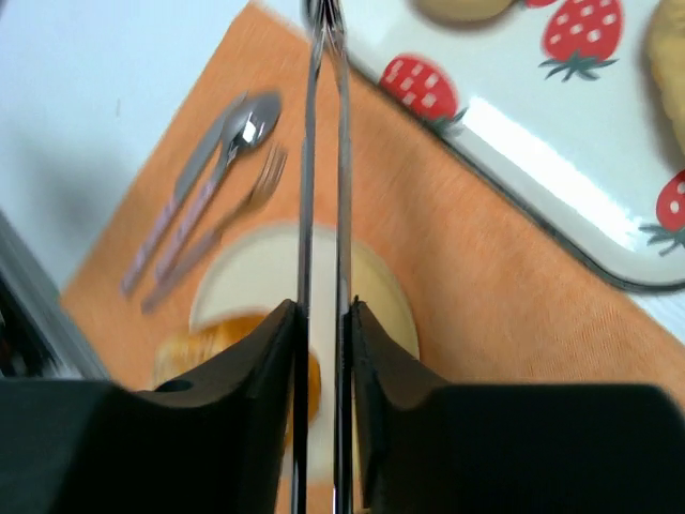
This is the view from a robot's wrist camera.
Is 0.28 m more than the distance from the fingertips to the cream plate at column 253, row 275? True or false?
true

